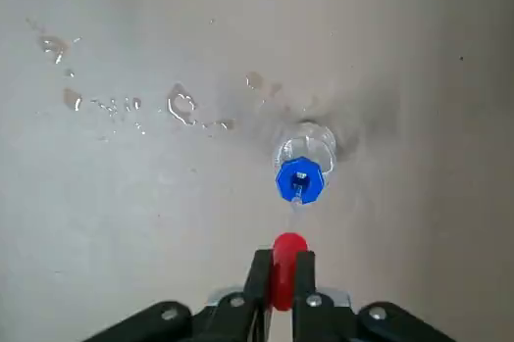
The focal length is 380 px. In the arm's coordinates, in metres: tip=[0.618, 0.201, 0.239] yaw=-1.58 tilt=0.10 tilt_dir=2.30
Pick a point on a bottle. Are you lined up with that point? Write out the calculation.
Bottle: at (304, 159)
Going straight down, the gripper lands at: (309, 178)
Error right in the image ≈ -0.003 m
Error up in the image ≈ 0.013 m
Image right, in the arm's axes = (cos(yaw), sin(yaw)) = (cos(-1.58), sin(-1.58)) = (-0.009, -1.000)
Image up, in the arm's axes = (-sin(yaw), cos(yaw)) = (1.000, -0.009)
Move = error right × image right + error up × image up = -0.003 × (-0.009, -1.000) + 0.013 × (1.000, -0.009) = (0.013, 0.003) m
Target = tip + move = (0.618, 0.201) + (0.013, 0.003) = (0.631, 0.204) m
Length of the move = √(0.013² + 0.003²) = 0.013 m
Lined up (within 0.02 m)? 0.013 < 0.02, so yes
